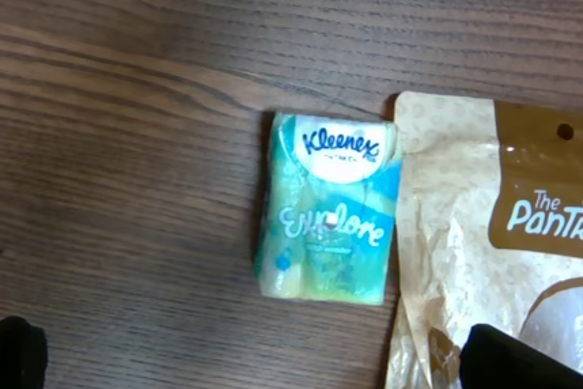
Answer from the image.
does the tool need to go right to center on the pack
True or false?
true
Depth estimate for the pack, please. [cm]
17
